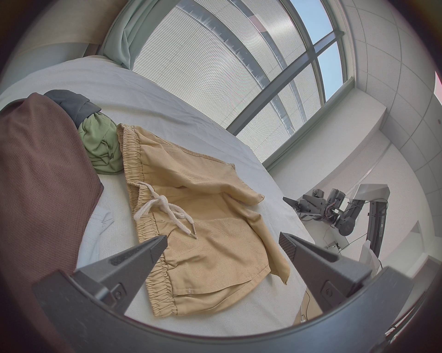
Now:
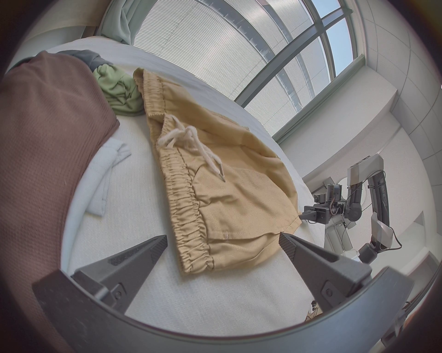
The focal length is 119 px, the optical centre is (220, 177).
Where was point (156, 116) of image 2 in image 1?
[134, 184]
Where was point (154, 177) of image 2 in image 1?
[133, 242]
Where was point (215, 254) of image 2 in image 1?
[179, 305]
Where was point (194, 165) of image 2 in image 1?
[166, 231]
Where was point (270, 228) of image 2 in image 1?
[235, 279]
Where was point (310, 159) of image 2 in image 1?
[301, 184]
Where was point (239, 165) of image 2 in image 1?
[215, 215]
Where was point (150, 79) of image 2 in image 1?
[129, 142]
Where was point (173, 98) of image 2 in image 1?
[149, 164]
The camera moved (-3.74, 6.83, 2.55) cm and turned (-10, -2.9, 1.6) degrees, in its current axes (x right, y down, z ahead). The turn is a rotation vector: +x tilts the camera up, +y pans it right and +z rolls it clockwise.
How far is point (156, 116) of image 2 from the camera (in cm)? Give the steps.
In image 1: (134, 184)
Lens distortion: too large to triangulate
Estimated depth ≈ 13.6 cm
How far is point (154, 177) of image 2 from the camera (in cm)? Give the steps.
In image 1: (133, 242)
Lens distortion: too large to triangulate
Estimated depth ≈ 12.3 cm
